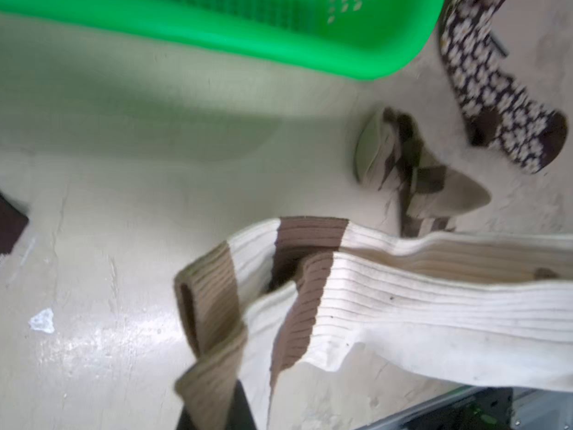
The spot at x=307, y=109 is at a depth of 28.8cm.
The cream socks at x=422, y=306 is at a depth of 16.4cm.
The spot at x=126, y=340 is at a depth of 22.0cm.
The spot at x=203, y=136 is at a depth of 23.8cm.
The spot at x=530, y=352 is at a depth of 17.5cm.
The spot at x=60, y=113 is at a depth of 18.4cm.
